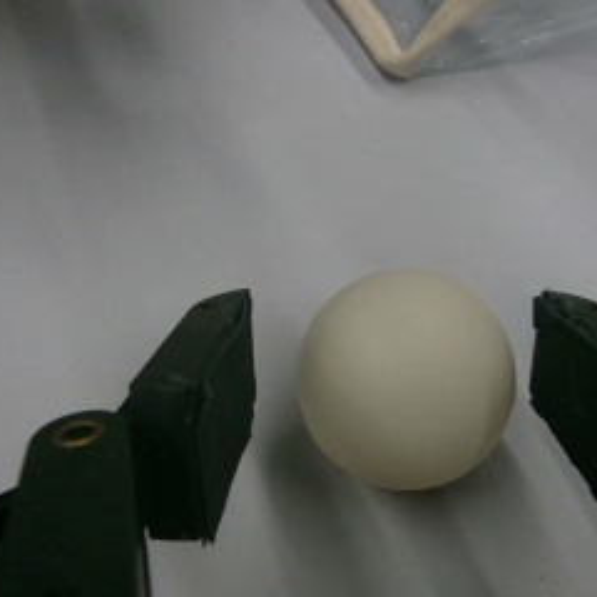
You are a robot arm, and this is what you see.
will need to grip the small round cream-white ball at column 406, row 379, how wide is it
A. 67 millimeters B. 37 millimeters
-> B.
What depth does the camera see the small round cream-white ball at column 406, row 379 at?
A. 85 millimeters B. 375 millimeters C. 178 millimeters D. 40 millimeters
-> A.
